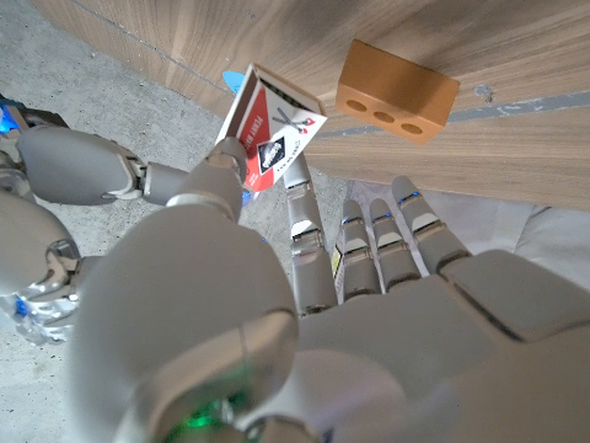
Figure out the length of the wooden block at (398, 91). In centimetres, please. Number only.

10.0

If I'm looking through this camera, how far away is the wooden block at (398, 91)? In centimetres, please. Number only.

23.7

